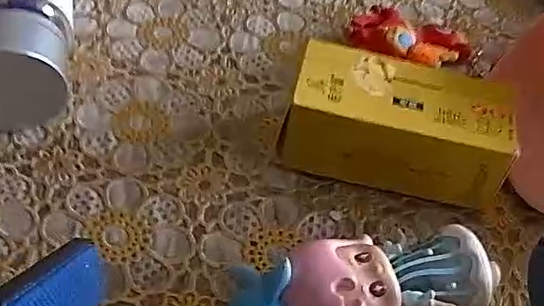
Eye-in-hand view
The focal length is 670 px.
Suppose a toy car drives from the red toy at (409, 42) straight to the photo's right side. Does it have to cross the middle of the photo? no
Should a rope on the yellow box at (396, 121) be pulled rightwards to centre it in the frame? no
